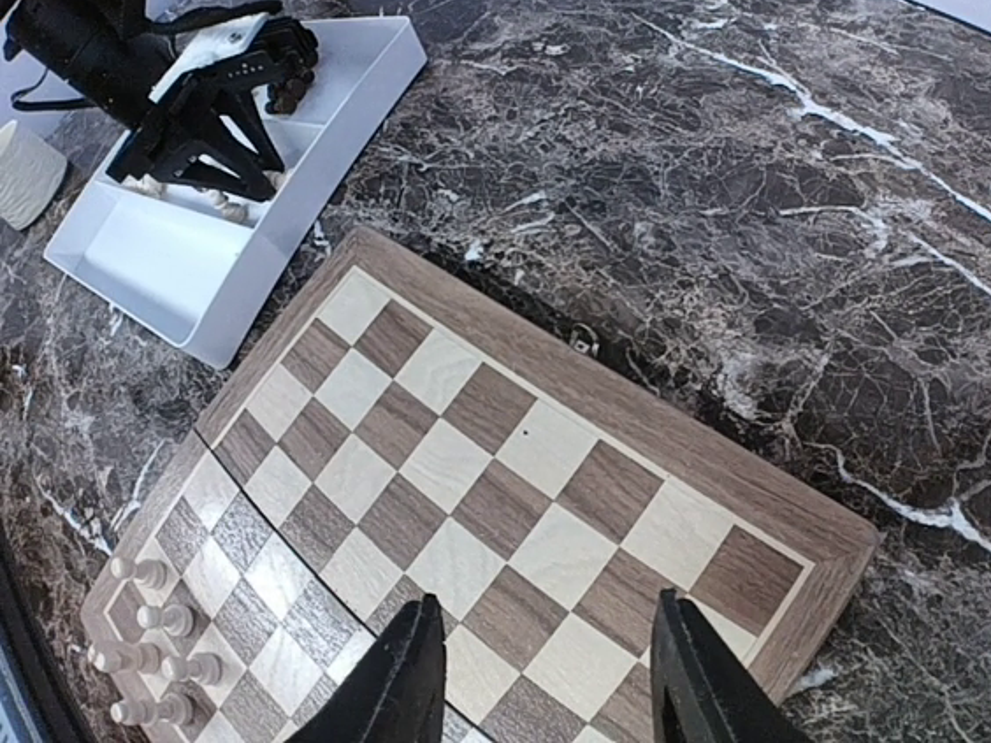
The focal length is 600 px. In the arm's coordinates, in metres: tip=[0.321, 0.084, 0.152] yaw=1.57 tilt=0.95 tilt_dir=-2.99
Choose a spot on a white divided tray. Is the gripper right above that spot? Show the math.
White divided tray: at (188, 273)
Spot straight below the gripper: (618, 620)
Offset right in the image ≈ -0.284 m
Offset up in the image ≈ 0.204 m
Image right, in the arm's axes = (cos(yaw), sin(yaw)) = (cos(1.57), sin(1.57)) = (0.001, 1.000)
Image up, in the arm's axes = (-sin(yaw), cos(yaw)) = (-1.000, 0.001)
Move = offset right * image right + offset up * image up = -0.284 * (0.001, 1.000) + 0.204 * (-1.000, 0.001) = (-0.204, -0.284) m
Goal = tip + move = (0.321, 0.084) + (-0.204, -0.284) = (0.117, -0.200) m
Distance to move = sqrt((-0.204)^2 + (-0.284)^2) = 0.350 m
Lined up (within 0.02 m)? 0.350 >= 0.02, so no
